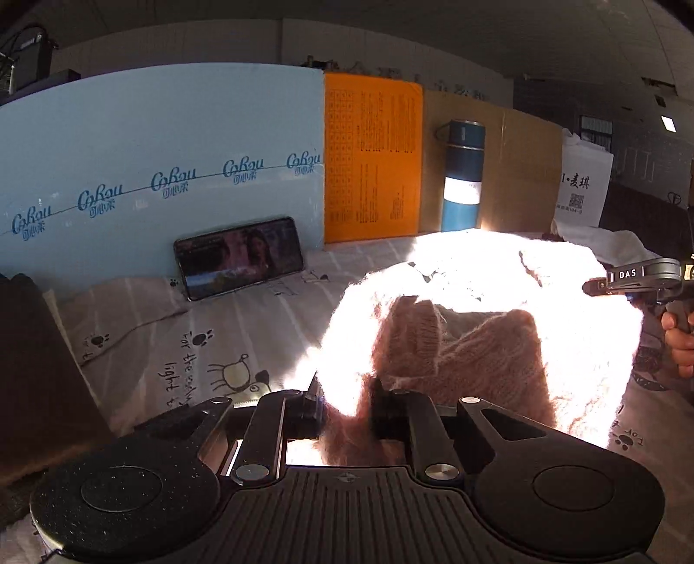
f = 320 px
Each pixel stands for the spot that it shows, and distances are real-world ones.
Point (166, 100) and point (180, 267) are 19 cm apart.
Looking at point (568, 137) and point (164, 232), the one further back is point (568, 137).
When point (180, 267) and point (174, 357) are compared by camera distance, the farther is point (180, 267).
